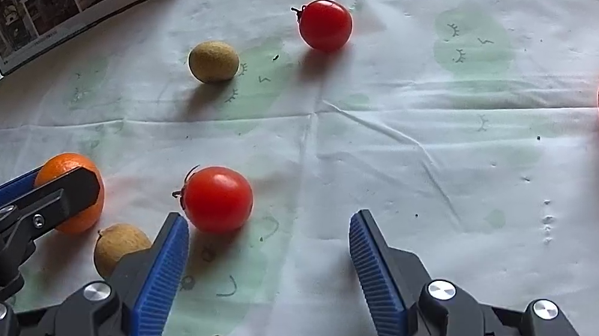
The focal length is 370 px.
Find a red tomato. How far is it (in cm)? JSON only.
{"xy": [218, 200], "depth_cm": 13.5}
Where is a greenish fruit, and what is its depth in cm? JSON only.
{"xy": [213, 63], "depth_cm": 20.0}
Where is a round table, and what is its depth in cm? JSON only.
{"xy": [452, 149], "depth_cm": 13.6}
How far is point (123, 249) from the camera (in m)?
0.13
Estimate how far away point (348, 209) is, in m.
0.14
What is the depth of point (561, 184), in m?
0.11
